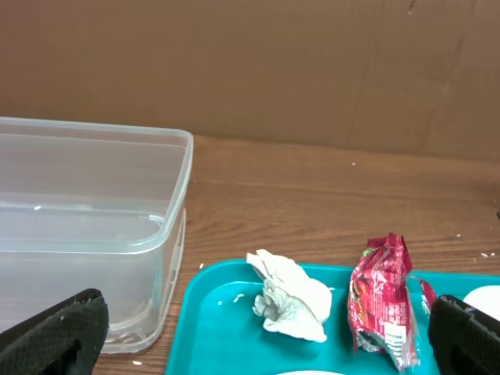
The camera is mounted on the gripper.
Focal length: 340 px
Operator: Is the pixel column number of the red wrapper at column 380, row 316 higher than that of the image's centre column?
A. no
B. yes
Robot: B. yes
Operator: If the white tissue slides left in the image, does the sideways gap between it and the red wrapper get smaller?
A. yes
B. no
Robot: B. no
